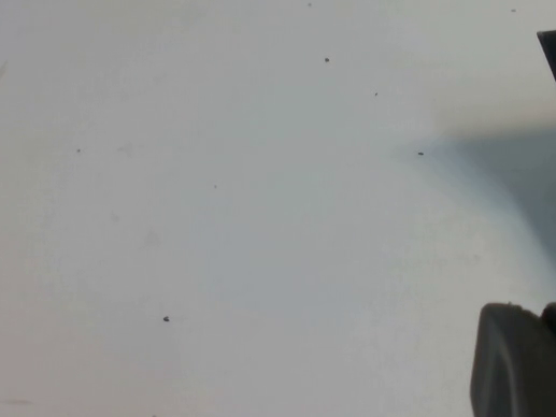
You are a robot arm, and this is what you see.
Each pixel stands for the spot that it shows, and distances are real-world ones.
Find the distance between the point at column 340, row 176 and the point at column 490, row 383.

approx. 24.6 cm

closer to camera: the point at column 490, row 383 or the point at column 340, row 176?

the point at column 490, row 383

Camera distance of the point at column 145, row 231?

approx. 33.4 cm

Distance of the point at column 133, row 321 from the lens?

approx. 29.1 cm

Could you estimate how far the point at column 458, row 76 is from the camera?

approx. 39.4 cm

